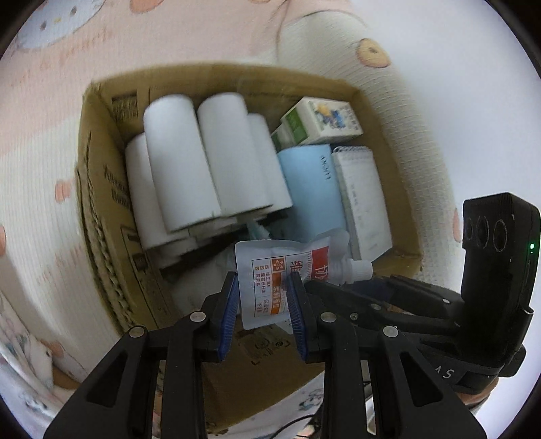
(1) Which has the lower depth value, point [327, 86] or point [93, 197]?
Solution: Point [93, 197] is closest.
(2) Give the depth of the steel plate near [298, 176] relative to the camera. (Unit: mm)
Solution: I can't spot any steel plate.
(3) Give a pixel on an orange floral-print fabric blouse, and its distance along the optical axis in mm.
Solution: I can't spot any orange floral-print fabric blouse.
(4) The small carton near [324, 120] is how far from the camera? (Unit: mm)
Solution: It's about 203 mm away.
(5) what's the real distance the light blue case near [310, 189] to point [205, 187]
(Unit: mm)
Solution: Looks like 112 mm.
